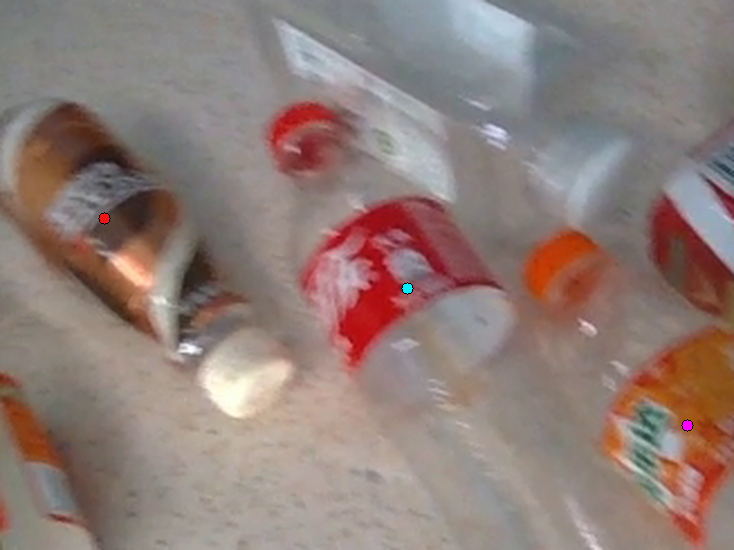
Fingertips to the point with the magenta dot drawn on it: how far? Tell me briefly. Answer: Estimated at 17.3 cm.
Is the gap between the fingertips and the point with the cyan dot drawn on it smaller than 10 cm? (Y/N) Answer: N
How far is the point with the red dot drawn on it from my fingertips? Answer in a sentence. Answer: About 27.5 cm from the point with the red dot drawn on it.
